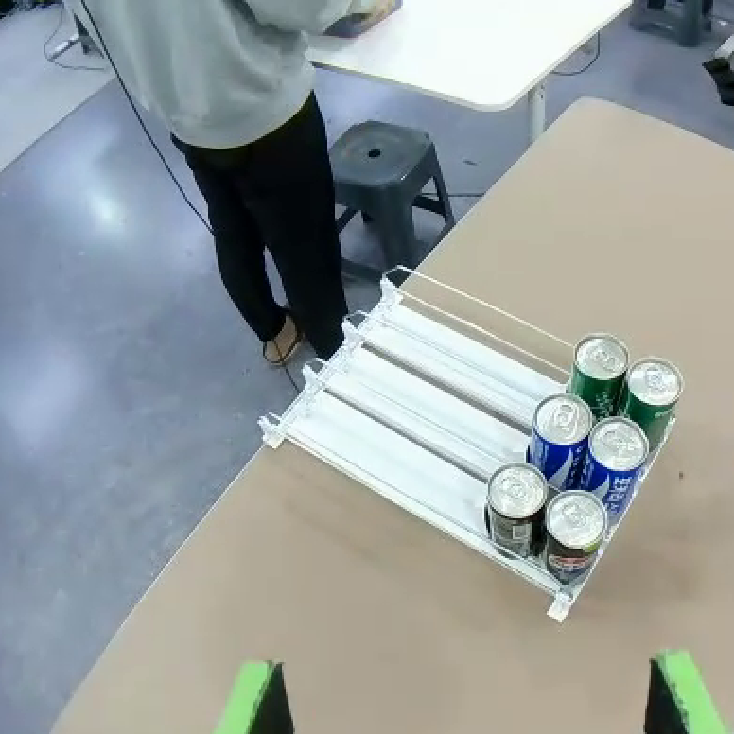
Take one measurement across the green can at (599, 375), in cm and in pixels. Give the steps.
Physical span ≈ 4.4 cm
Edge pixels: (574, 371), (622, 380)
Span in pixels = √((622 − 574)² + (380 − 371)²) = 49 px
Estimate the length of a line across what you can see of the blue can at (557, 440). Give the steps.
Physical span ≈ 4.7 cm
Edge pixels: (532, 434), (585, 447)
Span in pixels = √((585 − 532)² + (447 − 434)²) = 55 px
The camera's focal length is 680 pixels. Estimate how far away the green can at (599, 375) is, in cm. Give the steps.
Depth = focal length × physical span / span in pixels = 680 × 4.4 / 49 = 61.1 cm
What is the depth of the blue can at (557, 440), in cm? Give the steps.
Depth = focal length × physical span / span in pixels = 680 × 4.7 / 55 = 58.1 cm
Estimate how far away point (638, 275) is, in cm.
82.8
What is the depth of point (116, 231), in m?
2.172
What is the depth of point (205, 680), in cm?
62.5
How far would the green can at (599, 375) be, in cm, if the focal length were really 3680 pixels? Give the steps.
Depth = focal length × physical span / span in pixels = 3680 × 4.4 / 49 = 330.4 cm
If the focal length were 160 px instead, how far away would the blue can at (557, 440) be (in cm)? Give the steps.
Depth = focal length × physical span / span in pixels = 160 × 4.7 / 55 = 13.7 cm
